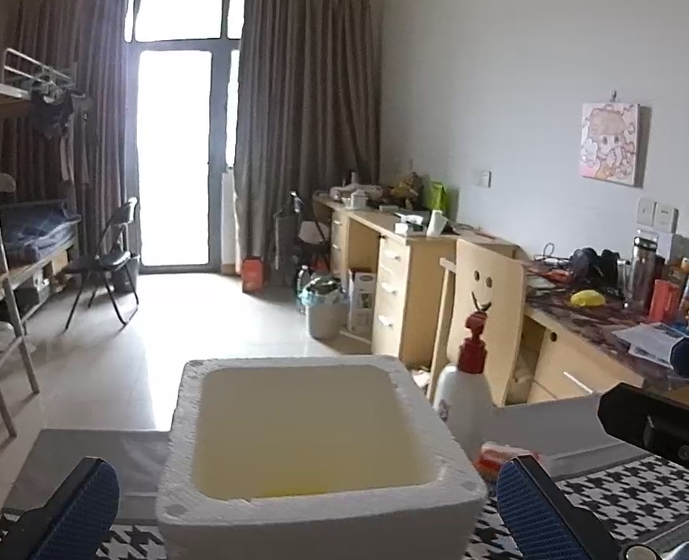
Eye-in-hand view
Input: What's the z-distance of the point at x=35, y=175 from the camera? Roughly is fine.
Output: 120 in.
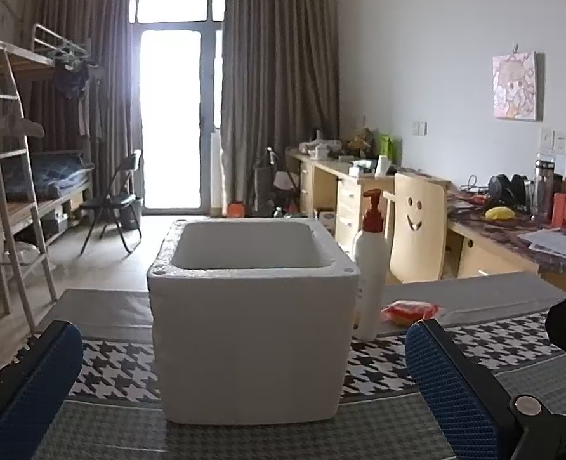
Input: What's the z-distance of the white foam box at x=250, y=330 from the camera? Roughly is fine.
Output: 12 in.
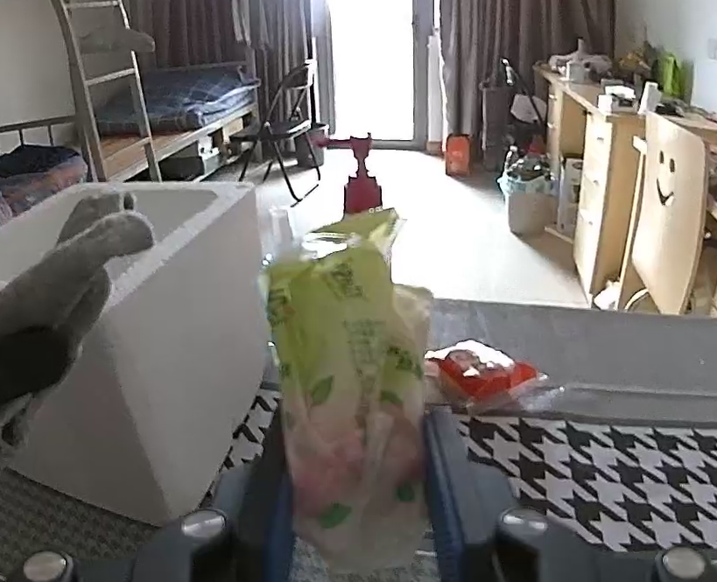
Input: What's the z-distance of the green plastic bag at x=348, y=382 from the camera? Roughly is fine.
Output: 4 in.
